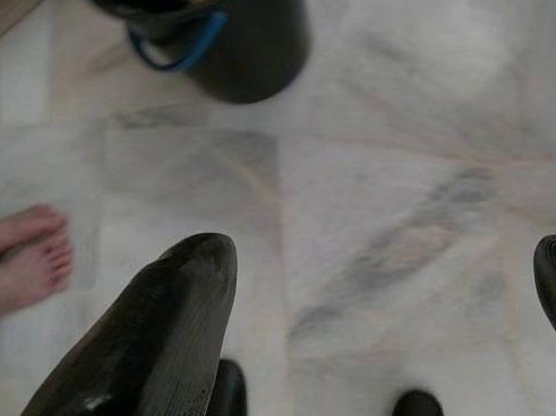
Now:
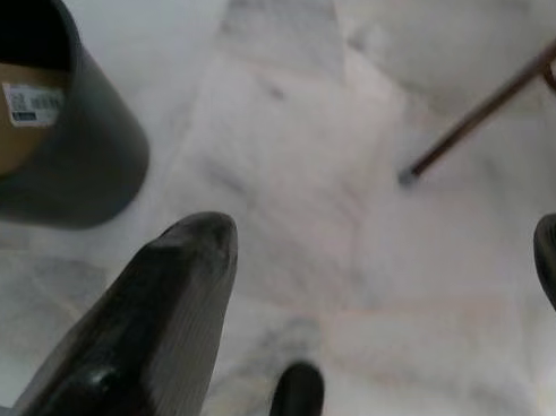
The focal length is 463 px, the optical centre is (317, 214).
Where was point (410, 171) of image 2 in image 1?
out of view
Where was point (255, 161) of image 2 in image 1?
[413, 29]
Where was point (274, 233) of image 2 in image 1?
[437, 93]
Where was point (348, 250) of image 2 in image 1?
[514, 103]
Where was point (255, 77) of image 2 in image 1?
out of view
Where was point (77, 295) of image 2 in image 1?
[251, 165]
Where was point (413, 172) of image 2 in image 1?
out of view
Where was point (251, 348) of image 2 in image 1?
[422, 201]
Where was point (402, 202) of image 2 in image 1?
out of view
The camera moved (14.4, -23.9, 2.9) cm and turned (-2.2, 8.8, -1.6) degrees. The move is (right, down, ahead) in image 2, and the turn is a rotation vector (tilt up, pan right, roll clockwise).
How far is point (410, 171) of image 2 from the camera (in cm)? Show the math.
In image 1: out of view, so can't triangulate
Depth ≈ 70.1 cm
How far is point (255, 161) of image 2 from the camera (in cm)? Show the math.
In image 1: (413, 29)
Lens distortion: small
With the camera's turn undone = (413, 29) rotated by (2.2, -8.8, 1.6) degrees = (347, 14)
Disparity in y = 14 - 161 = -147 px
Pixels from centre = 14 - 214 = -200 px
Depth = (focal length * move down - pixels from centre * move ahead) / disparity = (463 * (-23.9) - (-200) * 2.9) / (-147) = (-11065.7 - (-580)) / (-147) = -10485.7 / (-147) = 71.3 cm
